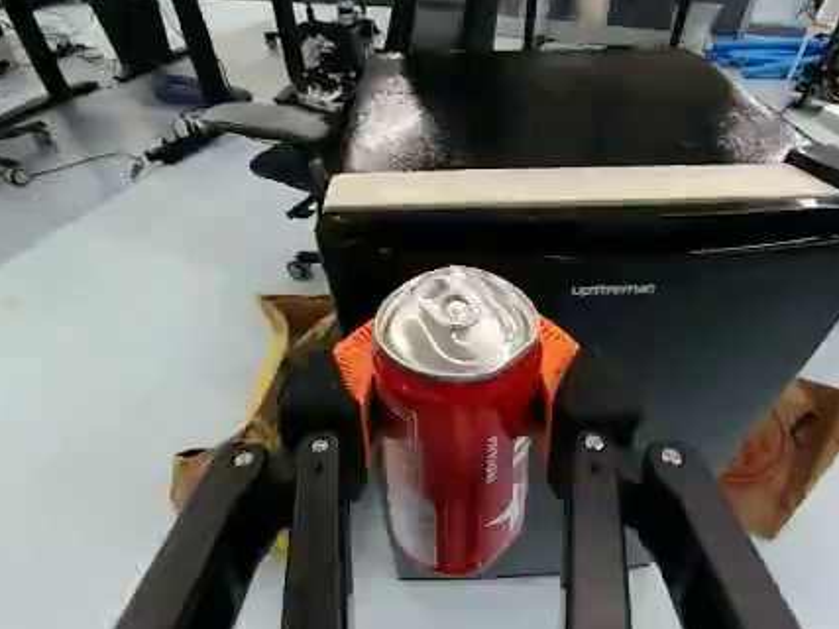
Quick one: depth of the fridge @ 641,370? Answer in a sentence.
The estimated depth of the fridge @ 641,370 from the camera is 45.5 cm.
What size is the can @ 452,466 along its longest edge? Answer in a sentence.
Measured along its longest side, the can @ 452,466 is about 11.8 cm.
Quick check: width of the can @ 452,466? Answer in a sentence.
The can @ 452,466 is roughly 4.8 cm across.
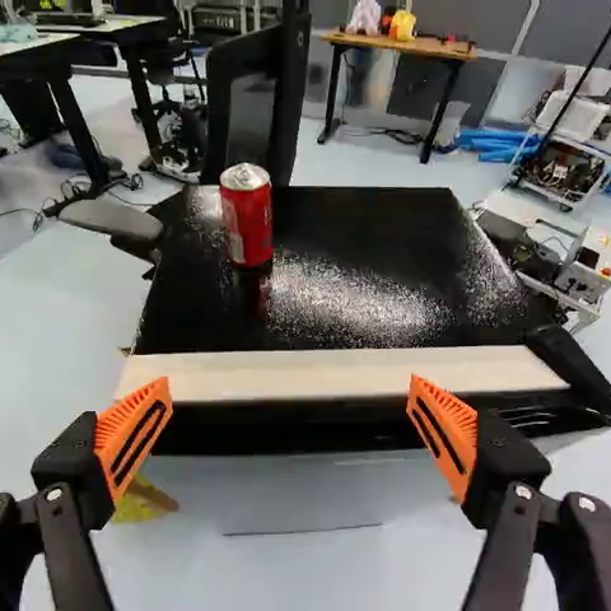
Quick one: depth of the red drink can @ 247,217? Answer in a sentence.
The estimated depth of the red drink can @ 247,217 from the camera is 33.1 cm.
What size is the red drink can @ 247,217 along its longest edge? Answer in a sentence.
Measured along its longest side, the red drink can @ 247,217 is about 11.5 cm.
Quick check: width of the red drink can @ 247,217? Answer in a sentence.
The red drink can @ 247,217 is roughly 5.5 cm across.
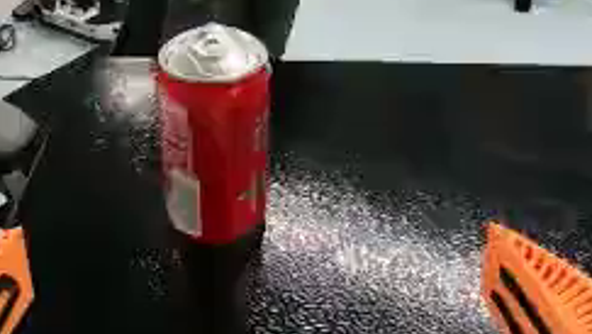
Quick one: depth of the metal can @ 215,154? Answer in a sentence.
The estimated depth of the metal can @ 215,154 from the camera is 28.0 cm.
What size is the metal can @ 215,154 along its longest edge? Answer in a sentence.
Measured along its longest side, the metal can @ 215,154 is about 11.5 cm.
Quick check: width of the metal can @ 215,154? Answer in a sentence.
The metal can @ 215,154 is roughly 5.2 cm across.
